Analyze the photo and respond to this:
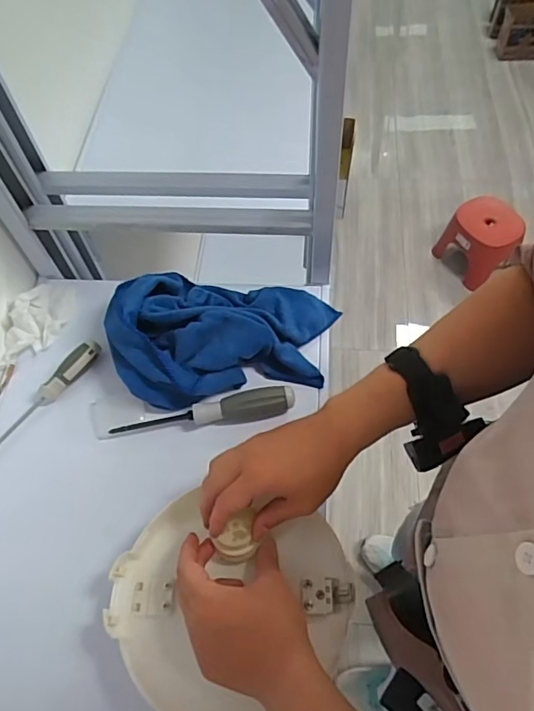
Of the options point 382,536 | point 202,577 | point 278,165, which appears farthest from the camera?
point 382,536

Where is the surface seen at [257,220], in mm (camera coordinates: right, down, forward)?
(-11, -165, 625)

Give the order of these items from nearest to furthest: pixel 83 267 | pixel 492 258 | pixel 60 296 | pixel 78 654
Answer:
pixel 78 654
pixel 60 296
pixel 83 267
pixel 492 258

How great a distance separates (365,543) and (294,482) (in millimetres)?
1059

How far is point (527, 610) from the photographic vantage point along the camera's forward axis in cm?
25.3

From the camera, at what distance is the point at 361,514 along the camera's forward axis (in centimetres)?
147.1

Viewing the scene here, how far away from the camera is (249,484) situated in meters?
0.440

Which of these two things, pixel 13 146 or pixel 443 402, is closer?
pixel 443 402

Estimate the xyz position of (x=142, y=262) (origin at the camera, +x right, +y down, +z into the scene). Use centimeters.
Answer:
(-26.5, -19.7, 108.8)

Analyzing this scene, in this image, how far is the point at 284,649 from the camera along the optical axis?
38.4cm

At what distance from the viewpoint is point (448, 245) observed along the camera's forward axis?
6.008 ft

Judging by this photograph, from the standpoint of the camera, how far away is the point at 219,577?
1.591 ft

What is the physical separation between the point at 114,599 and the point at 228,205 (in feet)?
1.509

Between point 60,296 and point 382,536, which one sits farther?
point 382,536

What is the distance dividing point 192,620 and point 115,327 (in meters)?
0.323

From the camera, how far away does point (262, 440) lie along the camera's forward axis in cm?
47.4

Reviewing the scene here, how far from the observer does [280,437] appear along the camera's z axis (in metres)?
0.472

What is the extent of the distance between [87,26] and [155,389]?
523 mm

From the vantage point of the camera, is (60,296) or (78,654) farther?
(60,296)

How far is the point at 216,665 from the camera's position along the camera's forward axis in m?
0.414

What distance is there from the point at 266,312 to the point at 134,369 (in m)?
0.168

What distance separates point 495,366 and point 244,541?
0.273m

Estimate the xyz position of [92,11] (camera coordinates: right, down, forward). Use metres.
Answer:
(-0.232, -0.459, 0.683)
